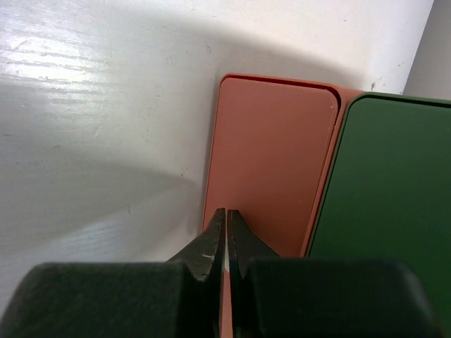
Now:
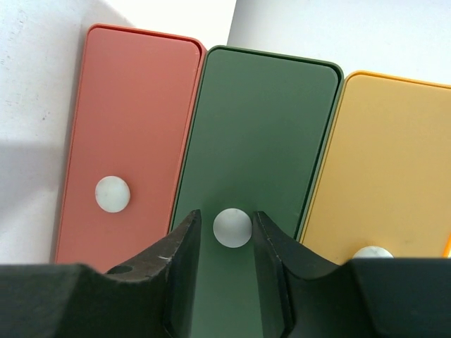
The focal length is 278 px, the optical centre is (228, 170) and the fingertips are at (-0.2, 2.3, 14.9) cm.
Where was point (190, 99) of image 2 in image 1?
[324, 160]
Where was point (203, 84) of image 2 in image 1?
[342, 142]
